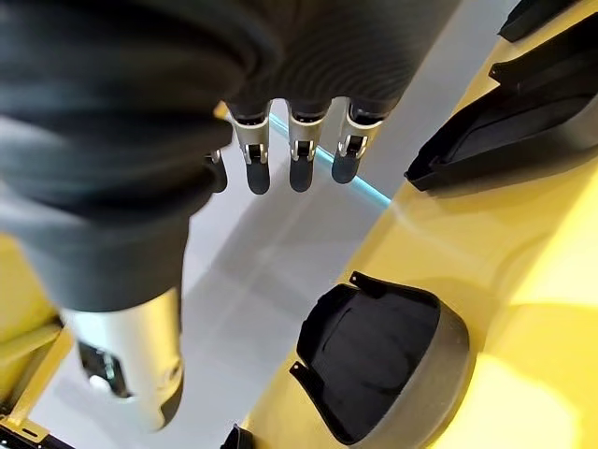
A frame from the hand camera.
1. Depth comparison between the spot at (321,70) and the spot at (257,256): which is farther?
Looks like the spot at (257,256).
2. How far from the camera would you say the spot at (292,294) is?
It's roughly 745mm from the lens.
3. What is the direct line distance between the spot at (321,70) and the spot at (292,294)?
Around 694mm.
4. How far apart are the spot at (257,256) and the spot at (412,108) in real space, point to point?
That's roughly 541mm.
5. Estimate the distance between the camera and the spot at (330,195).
746mm or so.
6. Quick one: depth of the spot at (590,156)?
Its depth is about 207mm.
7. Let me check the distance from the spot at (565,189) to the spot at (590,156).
Just about 28mm.
